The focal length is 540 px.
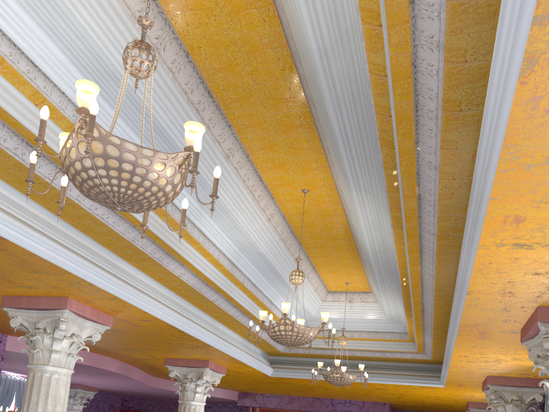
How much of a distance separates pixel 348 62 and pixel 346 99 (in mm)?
444

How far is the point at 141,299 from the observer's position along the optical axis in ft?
23.0

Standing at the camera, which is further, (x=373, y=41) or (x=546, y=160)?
(x=373, y=41)

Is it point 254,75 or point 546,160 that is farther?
point 254,75

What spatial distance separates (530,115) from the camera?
2.72 metres

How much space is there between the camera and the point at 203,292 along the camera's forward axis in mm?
8261

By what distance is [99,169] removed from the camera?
2.94m

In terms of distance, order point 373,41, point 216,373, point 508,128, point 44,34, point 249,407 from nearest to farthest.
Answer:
1. point 508,128
2. point 373,41
3. point 44,34
4. point 216,373
5. point 249,407

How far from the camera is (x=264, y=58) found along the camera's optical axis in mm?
5269

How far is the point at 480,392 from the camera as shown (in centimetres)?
1161

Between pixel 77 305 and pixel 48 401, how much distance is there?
132cm

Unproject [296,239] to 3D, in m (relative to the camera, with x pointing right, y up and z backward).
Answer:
(0.35, -0.53, -8.94)

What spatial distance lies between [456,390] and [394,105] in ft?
32.2

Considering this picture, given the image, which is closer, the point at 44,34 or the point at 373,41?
the point at 373,41

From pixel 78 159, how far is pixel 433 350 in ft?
30.1

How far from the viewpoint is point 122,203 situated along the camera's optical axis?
10.2 feet

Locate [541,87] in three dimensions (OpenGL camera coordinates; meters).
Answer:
(1.12, 0.47, -2.55)

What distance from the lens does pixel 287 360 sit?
13034 mm

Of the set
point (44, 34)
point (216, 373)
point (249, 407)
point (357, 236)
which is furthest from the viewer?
point (249, 407)

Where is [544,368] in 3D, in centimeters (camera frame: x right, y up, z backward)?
(283, -165, -550)

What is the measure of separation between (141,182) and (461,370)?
26.1 ft

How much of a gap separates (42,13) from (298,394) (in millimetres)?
14015

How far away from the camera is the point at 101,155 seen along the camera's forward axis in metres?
2.91
